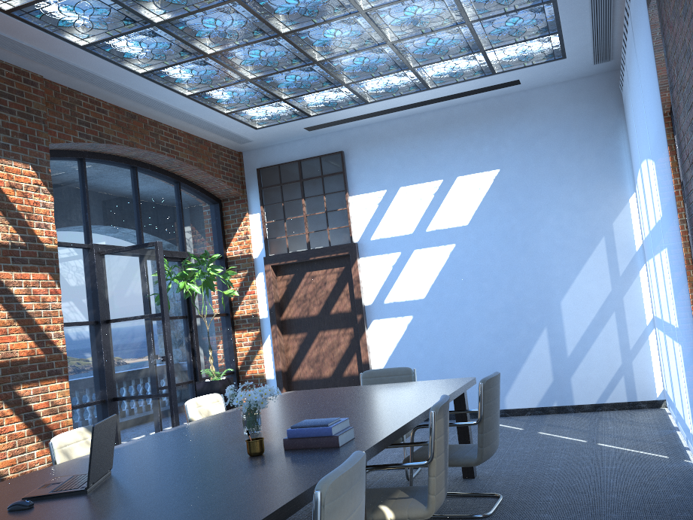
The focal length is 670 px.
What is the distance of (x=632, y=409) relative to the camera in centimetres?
767

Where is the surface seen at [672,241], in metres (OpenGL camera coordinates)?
(2.28, 0.13, -4.63)

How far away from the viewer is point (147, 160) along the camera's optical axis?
26.8 feet

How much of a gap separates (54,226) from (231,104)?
98.7 inches

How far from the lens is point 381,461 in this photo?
649cm

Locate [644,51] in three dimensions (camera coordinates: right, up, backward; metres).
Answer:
(2.13, 1.49, -4.75)

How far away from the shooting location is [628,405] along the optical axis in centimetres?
769

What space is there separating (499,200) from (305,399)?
4170 mm

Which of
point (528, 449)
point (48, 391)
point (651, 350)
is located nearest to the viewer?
point (48, 391)

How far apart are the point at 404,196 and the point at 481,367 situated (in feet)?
7.97

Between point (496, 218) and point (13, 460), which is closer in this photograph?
point (13, 460)

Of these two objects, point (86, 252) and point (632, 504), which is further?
point (86, 252)

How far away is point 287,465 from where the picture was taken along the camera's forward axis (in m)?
2.91

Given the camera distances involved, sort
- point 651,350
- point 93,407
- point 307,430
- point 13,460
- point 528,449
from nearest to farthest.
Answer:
point 307,430 < point 13,460 < point 528,449 < point 93,407 < point 651,350

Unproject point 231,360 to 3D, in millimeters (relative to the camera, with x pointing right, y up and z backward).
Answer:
(-1638, -1437, -9503)

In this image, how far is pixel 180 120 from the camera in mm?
7973

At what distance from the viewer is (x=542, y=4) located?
5971 mm

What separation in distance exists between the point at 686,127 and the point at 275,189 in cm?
638

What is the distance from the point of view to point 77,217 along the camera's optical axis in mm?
7149

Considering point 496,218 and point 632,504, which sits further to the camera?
point 496,218

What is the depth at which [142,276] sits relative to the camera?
7.10 m

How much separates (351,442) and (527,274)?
543 cm

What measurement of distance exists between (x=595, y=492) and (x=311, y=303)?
5.26 meters
